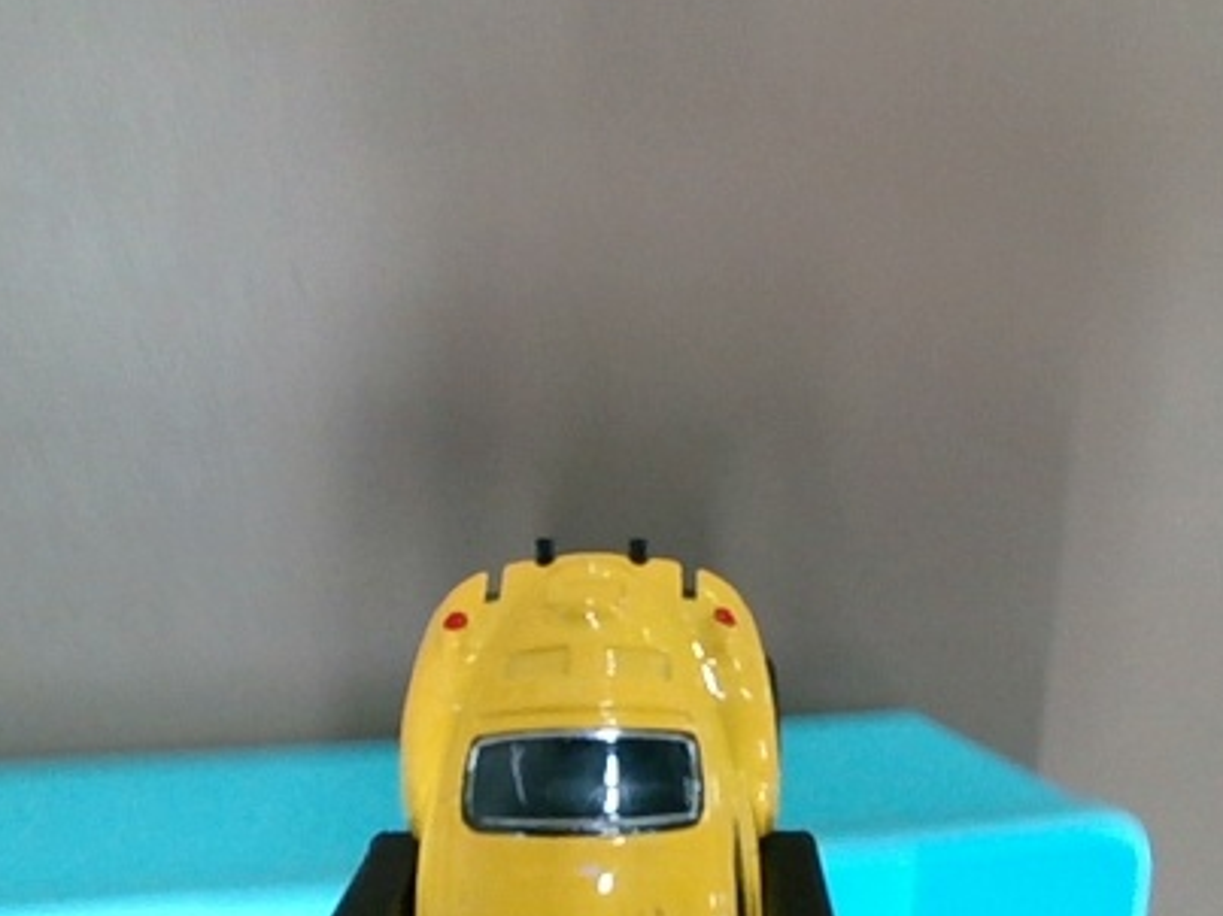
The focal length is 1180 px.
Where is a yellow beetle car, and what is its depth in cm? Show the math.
Position in the image: (590, 708)
Edge pixels: (420, 853), (757, 853)
Apparent size = 757 - 420 = 337 px
Physical size ~ 3.8 cm
Distance = focal length * physical size / apparent size = 1180 * 3.8 / 337 = 13.3 cm
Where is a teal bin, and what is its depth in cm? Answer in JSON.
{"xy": [86, 884], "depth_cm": 24.2}
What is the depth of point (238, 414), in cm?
31.4
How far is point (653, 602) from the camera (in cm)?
14.3
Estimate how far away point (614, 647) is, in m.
0.136
